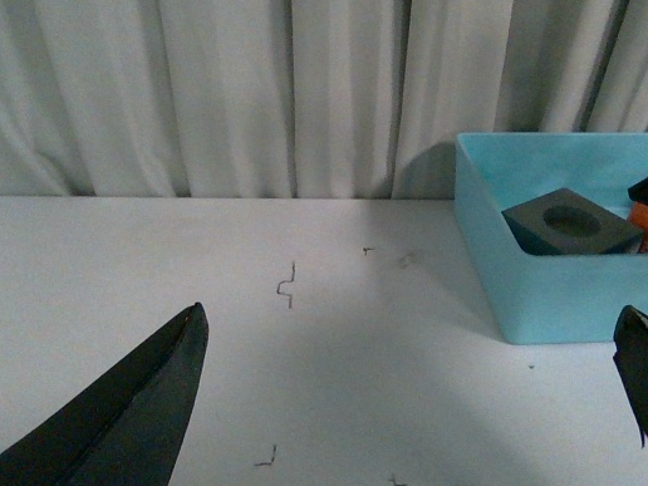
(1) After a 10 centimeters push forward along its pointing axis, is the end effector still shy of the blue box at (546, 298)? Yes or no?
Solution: yes
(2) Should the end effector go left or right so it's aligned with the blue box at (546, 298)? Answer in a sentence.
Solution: Relative to the end effector, the blue box at (546, 298) falls on the right.
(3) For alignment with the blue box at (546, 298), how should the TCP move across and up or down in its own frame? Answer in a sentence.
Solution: To line the gripper up with the blue box at (546, 298) in its own frame, it should move 14.5 centimeters right and 19.4 centimeters down.
